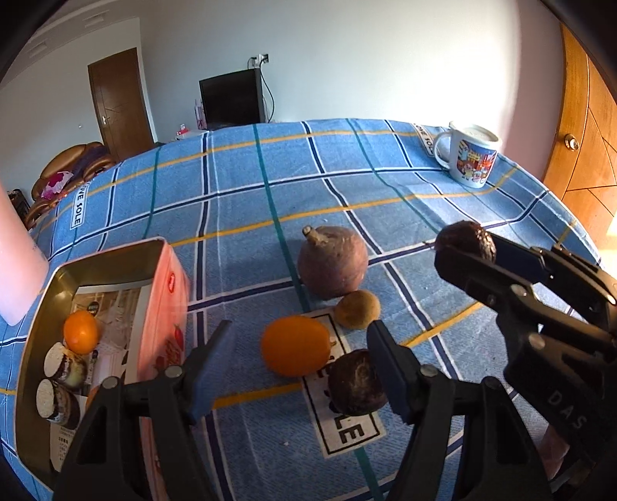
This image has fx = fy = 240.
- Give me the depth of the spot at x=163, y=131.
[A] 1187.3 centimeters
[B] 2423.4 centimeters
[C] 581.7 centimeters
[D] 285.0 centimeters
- [D]
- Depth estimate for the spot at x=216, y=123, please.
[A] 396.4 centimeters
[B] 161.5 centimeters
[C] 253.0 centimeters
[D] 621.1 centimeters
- [B]
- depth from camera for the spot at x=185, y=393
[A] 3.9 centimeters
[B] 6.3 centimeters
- [B]
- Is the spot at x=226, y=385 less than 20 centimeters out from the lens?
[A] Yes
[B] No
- [A]
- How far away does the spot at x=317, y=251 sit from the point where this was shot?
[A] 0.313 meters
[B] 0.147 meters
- [B]
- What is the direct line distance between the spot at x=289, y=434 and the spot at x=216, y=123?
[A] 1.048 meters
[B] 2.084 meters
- [B]
